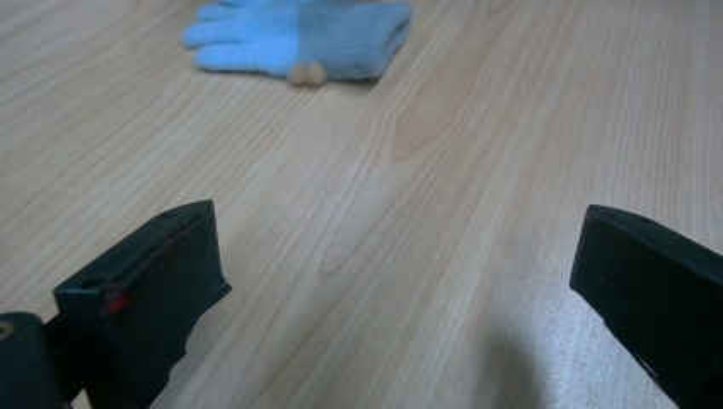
What depth would a depth sensor at the camera report for the spot at pixel (200, 341)? -> Approximately 11.5 cm.
Checking: how far is the spot at pixel (142, 333) from my camera right now? -> That's 6.3 cm.
Which has the larger distance to the camera, the spot at pixel (580, 222) or the spot at pixel (19, 36)? -> The spot at pixel (19, 36) is the more distant one.
What depth would a depth sensor at the camera report for the spot at pixel (164, 191)? -> I'd estimate 15.2 cm.
